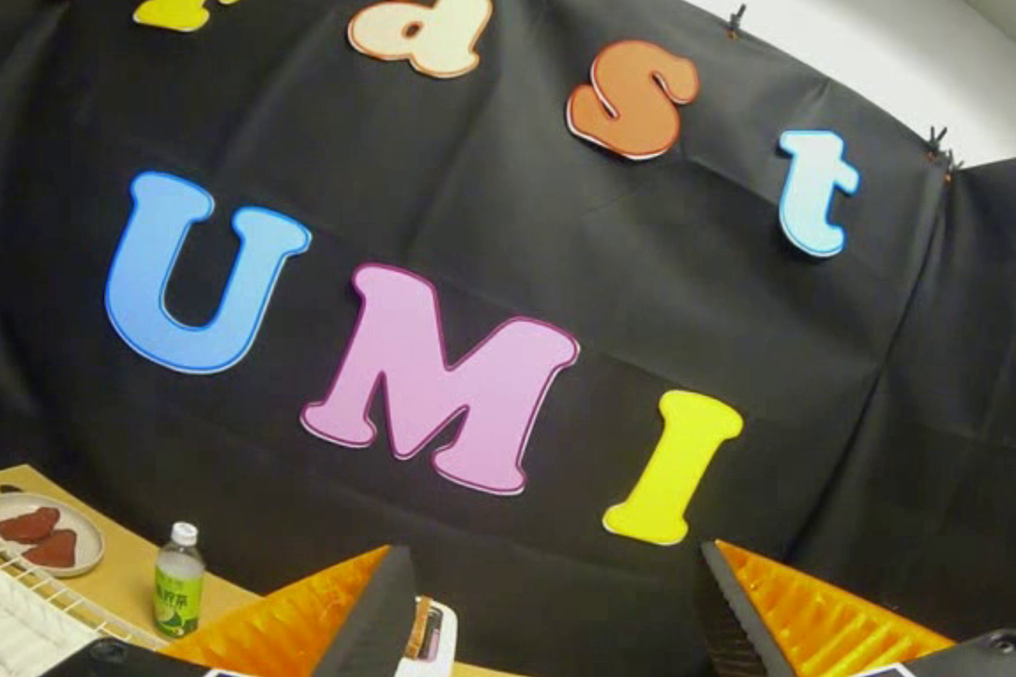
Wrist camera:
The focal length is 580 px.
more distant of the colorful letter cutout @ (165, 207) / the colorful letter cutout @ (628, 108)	The colorful letter cutout @ (628, 108).
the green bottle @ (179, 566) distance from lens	49.1 cm.
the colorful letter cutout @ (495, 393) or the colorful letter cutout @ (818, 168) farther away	The colorful letter cutout @ (818, 168).
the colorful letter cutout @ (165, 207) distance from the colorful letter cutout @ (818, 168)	115.4 cm.
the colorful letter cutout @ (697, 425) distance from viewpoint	92.0 cm.
